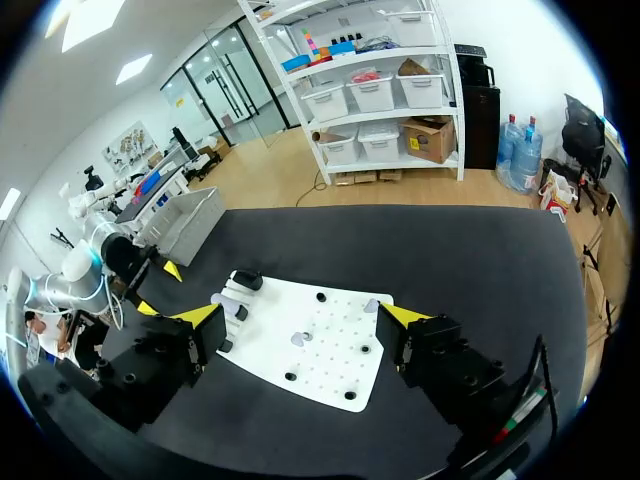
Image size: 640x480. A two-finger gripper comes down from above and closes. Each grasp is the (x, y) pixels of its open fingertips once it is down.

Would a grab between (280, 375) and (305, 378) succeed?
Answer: Yes

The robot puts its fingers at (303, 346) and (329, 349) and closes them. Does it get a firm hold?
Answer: No

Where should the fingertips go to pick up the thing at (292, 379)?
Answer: [[290, 388], [294, 365]]

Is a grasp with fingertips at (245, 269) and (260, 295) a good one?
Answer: Yes

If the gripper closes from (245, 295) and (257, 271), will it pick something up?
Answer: Yes

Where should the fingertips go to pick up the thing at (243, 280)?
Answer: [[235, 287], [261, 272]]

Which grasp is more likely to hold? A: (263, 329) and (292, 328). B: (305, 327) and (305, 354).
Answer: B

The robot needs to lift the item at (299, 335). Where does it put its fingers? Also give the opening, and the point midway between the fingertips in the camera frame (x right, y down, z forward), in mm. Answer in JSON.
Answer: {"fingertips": [[288, 340], [321, 340]], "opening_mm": 46, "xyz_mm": [-4, 140, 251]}

